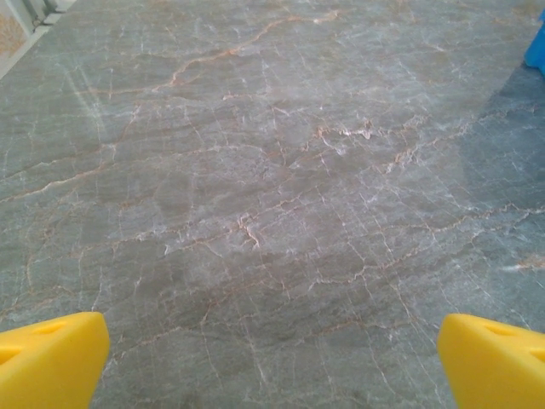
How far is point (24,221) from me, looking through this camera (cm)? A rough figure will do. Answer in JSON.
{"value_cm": 19}

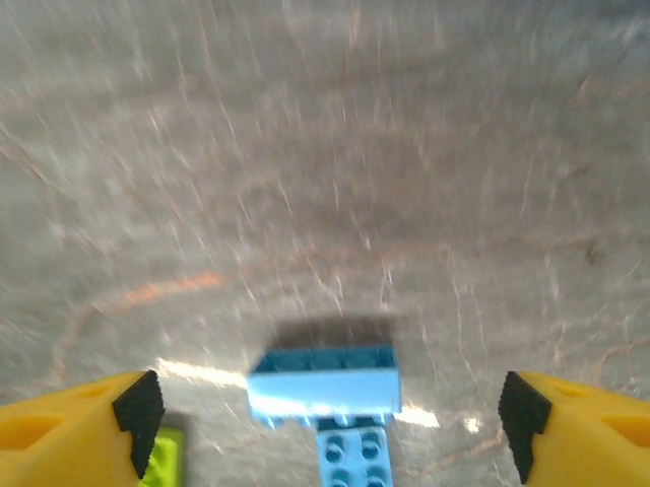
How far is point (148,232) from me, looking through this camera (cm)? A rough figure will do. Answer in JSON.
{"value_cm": 20}

